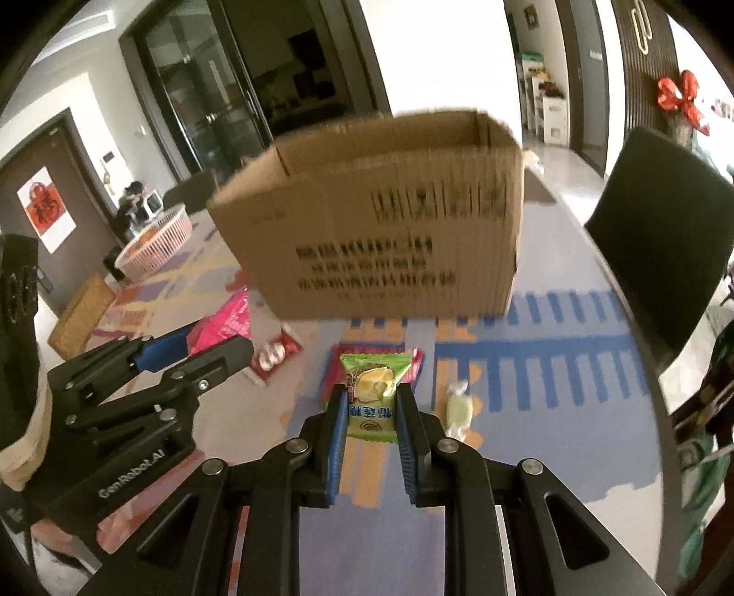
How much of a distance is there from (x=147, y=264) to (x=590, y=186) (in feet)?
9.100

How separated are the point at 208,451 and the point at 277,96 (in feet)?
12.953

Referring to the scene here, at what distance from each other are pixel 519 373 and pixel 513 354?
0.060ft

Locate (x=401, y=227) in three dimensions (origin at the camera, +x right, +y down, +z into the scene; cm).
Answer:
(1.9, -5.7, 17.5)

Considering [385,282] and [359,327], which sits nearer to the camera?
[385,282]

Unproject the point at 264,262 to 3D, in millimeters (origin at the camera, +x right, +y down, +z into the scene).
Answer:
(-90, -45, 224)

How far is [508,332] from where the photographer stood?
8.71 inches

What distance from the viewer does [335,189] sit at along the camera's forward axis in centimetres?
16.0

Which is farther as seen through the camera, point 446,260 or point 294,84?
point 294,84

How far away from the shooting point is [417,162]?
5.40 inches

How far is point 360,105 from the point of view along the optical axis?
1.188 meters

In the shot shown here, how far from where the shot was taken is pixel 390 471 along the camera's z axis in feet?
0.567

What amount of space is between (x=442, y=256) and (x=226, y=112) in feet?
5.981

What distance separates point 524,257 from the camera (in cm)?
27.3

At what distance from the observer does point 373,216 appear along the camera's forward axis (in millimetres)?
173

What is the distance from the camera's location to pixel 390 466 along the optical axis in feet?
0.575

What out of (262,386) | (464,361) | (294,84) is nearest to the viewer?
(464,361)
